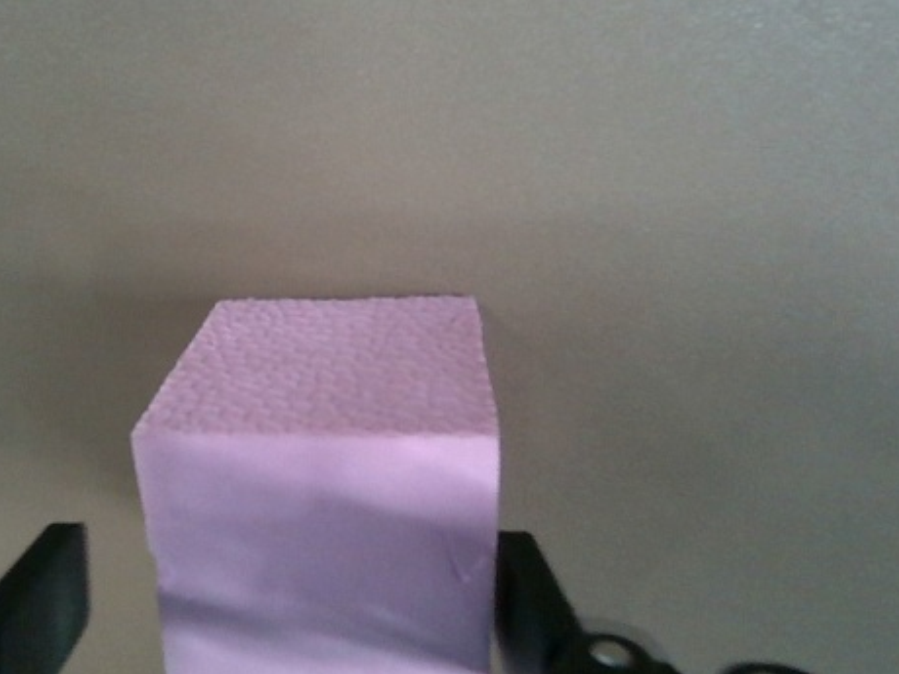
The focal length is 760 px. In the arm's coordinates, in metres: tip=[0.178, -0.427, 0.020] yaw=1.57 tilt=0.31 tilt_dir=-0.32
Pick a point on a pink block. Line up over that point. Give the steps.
Pink block: pixel (317, 440)
Spot straight below the gripper: (290, 573)
Error right in the image ≈ 0.011 m
Error up in the image ≈ 0.054 m
Image right, in the arm's axes = (cos(yaw), sin(yaw)) = (cos(1.57), sin(1.57)) = (0.001, 1.000)
Image up, in the arm's axes = (-sin(yaw), cos(yaw)) = (-1.000, 0.001)
Move = error right * image right + error up * image up = 0.011 * (0.001, 1.000) + 0.054 * (-1.000, 0.001) = (-0.054, 0.011) m
New position = tip + move = (0.178, -0.427) + (-0.054, 0.011) = (0.124, -0.416) m
Distance to move = sqrt((-0.054)^2 + 0.011^2) = 0.055 m
Lined up before the move (within 0.02 m)? 0.055 >= 0.02, so no
